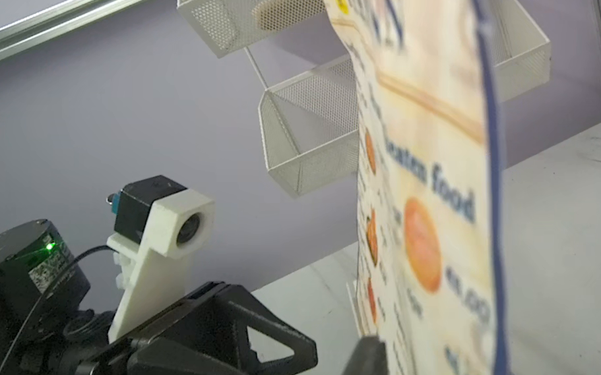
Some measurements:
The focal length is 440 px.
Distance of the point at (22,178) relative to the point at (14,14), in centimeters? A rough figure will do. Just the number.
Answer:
19
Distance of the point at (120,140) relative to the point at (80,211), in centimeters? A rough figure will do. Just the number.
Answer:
11
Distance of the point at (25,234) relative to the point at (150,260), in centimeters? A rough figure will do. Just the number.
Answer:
10
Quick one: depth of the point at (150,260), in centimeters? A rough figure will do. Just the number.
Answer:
31
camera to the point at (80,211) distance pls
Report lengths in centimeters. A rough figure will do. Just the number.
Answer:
70
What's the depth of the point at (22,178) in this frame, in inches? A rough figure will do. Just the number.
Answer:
27
